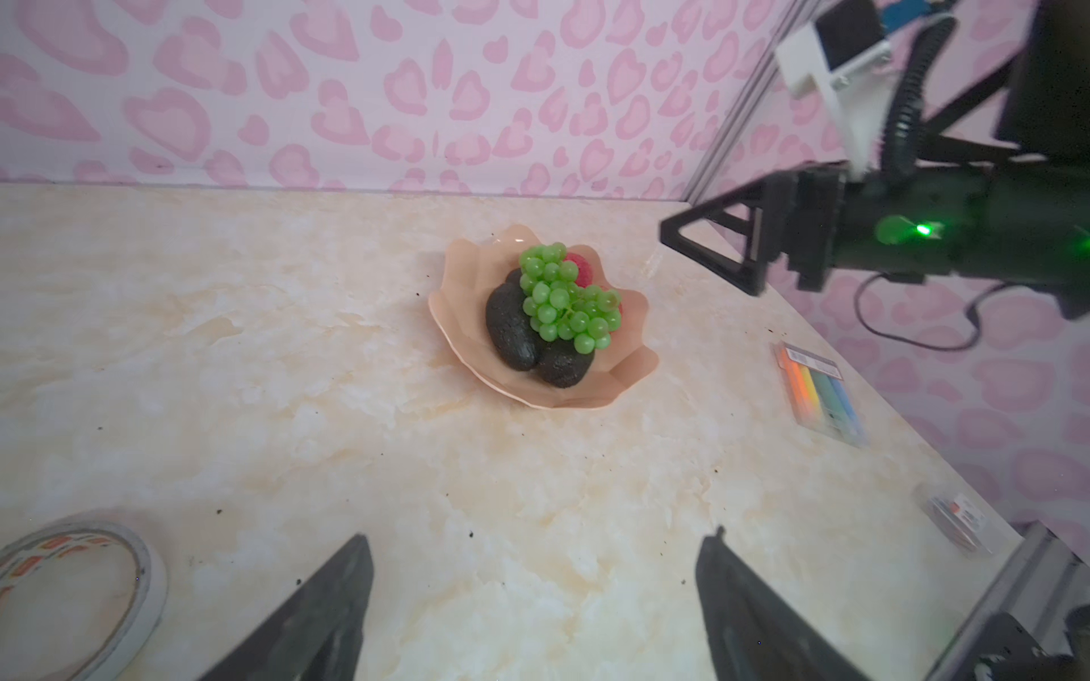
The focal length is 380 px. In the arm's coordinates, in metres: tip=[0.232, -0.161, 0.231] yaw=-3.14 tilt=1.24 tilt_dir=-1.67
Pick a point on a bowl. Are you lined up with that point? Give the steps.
Bowl: pixel (478, 265)
Going straight down, the gripper lands at: (434, 666)
Offset right in the image ~ -0.010 m, after correcting for the viewing angle (in raw pixels, the point is right of the landing spot)
Offset up in the image ~ 0.340 m
Image right, in the arm's axes = (cos(yaw), sin(yaw)) = (cos(-3.14), sin(-3.14)) = (-1.000, -0.002)
Image up, in the arm's axes = (-sin(yaw), cos(yaw)) = (0.002, -1.000)
Move = offset right * image right + offset up * image up = -0.010 * (-1.000, -0.002) + 0.340 * (0.002, -1.000) = (0.011, -0.340) m
Target = tip + move = (0.232, -0.161) + (0.011, -0.340) = (0.243, -0.501) m
Length of the move = sqrt(0.011**2 + (-0.340)**2) = 0.340 m
Lined up (within 0.02 m)? 0.340 >= 0.02, so no
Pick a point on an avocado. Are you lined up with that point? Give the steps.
Avocado: pixel (520, 346)
Going straight down, the gripper lands at: (434, 666)
Offset right in the image ~ 0.042 m
Offset up in the image ~ 0.237 m
Image right, in the arm's axes = (cos(yaw), sin(yaw)) = (cos(-3.14), sin(-3.14)) = (-1.000, -0.002)
Image up, in the arm's axes = (-sin(yaw), cos(yaw)) = (0.002, -1.000)
Move = offset right * image right + offset up * image up = 0.042 * (-1.000, -0.002) + 0.237 * (0.002, -1.000) = (-0.042, -0.237) m
Target = tip + move = (0.232, -0.161) + (-0.042, -0.237) = (0.190, -0.398) m
Length of the move = sqrt((-0.042)**2 + (-0.237)**2) = 0.241 m
Lined up (within 0.02 m)? 0.241 >= 0.02, so no
